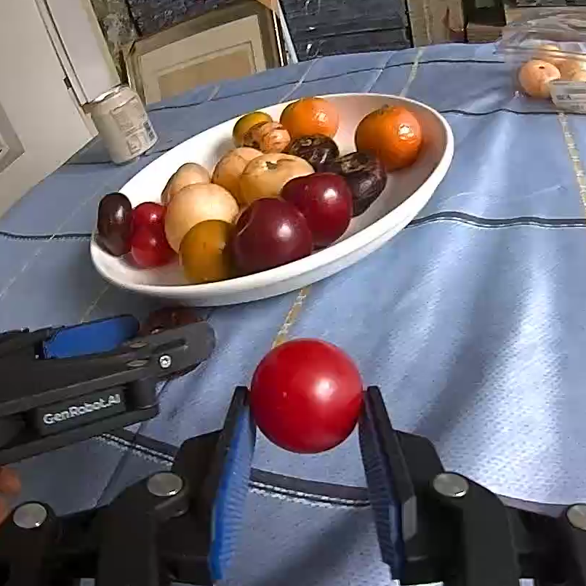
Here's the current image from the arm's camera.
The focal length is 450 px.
- Suppose the picture is drawn on a screen starting at its top row. Which shows up first, the red tomato near (305, 387) or the red fruit near (269, 236)?
- the red fruit
- If I poke the right side of the red fruit near (269, 236), as seen in the image, does it move closer to the dark purple fruit near (362, 171)?
- no
